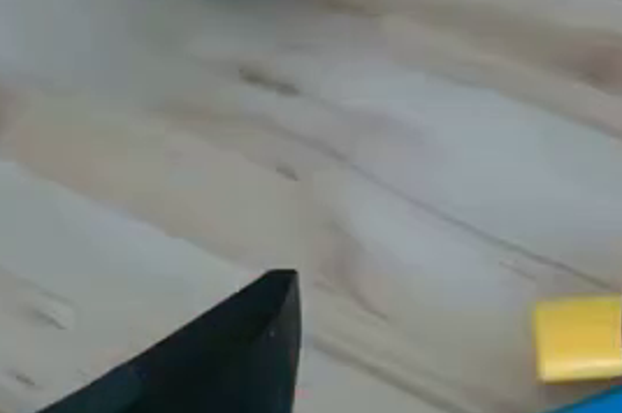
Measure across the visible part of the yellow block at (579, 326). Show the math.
Actual size ~ 3.0 cm
Endpoints: (577, 297), (583, 380)
Apparent size = sqrt((583 - 577)**2 + (380 - 297)**2) = 83 px
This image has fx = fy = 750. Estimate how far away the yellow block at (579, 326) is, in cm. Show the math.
Depth = focal length * actual size / apparent size = 750 * 3.0 / 83 = 27.1 cm
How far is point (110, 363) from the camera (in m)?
0.319
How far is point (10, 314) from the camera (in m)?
0.330
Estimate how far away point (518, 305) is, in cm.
30.5
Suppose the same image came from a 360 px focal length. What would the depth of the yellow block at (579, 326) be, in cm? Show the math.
Depth = focal length * actual size / apparent size = 360 * 3.0 / 83 = 13.0 cm
